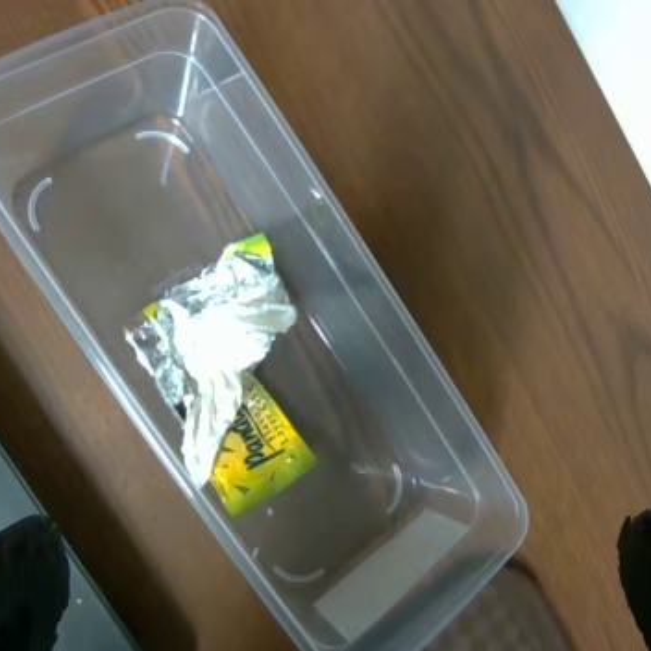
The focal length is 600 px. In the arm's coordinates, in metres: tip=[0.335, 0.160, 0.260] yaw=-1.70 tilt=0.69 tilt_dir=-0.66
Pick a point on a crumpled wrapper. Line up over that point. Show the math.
Crumpled wrapper: pixel (228, 378)
Spot straight below the gripper: (162, 452)
Error right in the image ≈ 0.031 m
Error up in the image ≈ 0.038 m
Image right, in the arm's axes = (cos(yaw), sin(yaw)) = (cos(-1.70), sin(-1.70)) = (-0.129, -0.992)
Image up, in the arm's axes = (-sin(yaw), cos(yaw)) = (0.992, -0.129)
Move = error right * image right + error up * image up = 0.031 * (-0.129, -0.992) + 0.038 * (0.992, -0.129) = (0.034, -0.036) m
New position = tip + move = (0.335, 0.160) + (0.034, -0.036) = (0.369, 0.124) m
Distance to move = sqrt(0.034^2 + (-0.036)^2) = 0.050 m
Lined up before moving (within 0.02 m)? 0.050 >= 0.02, so no
